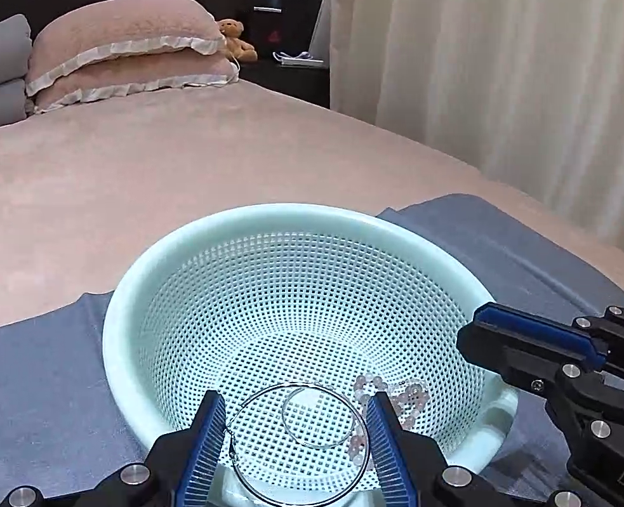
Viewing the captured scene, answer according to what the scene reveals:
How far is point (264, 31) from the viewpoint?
158.4 cm

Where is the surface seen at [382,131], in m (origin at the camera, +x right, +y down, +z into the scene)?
(0.159, -0.279, 0.847)

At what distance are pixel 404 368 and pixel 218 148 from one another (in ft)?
1.55

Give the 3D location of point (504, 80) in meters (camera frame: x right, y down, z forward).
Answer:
(0.590, -0.547, 1.016)

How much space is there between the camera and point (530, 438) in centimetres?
21.5

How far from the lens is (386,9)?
1283mm

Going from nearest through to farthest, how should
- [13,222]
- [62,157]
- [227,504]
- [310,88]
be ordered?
[227,504] < [13,222] < [62,157] < [310,88]

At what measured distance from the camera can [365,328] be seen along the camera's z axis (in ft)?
0.89

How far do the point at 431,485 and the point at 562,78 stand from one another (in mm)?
1184

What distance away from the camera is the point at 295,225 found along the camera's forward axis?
266mm

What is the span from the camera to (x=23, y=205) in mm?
400

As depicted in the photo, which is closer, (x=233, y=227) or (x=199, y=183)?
(x=233, y=227)

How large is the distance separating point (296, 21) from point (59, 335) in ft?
6.17

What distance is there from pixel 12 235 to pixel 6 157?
37.5 cm

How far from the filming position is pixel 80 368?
0.693 ft

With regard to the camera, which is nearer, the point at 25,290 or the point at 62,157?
the point at 25,290

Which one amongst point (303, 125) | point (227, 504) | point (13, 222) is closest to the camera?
point (227, 504)

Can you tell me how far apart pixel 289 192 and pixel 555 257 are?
34.7 cm

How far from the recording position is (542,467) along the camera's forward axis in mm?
197

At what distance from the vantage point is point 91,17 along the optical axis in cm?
93.4

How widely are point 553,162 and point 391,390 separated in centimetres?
104.6

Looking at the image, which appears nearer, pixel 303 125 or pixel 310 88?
pixel 303 125

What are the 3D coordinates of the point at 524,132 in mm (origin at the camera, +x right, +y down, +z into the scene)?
(636, -382, 1018)
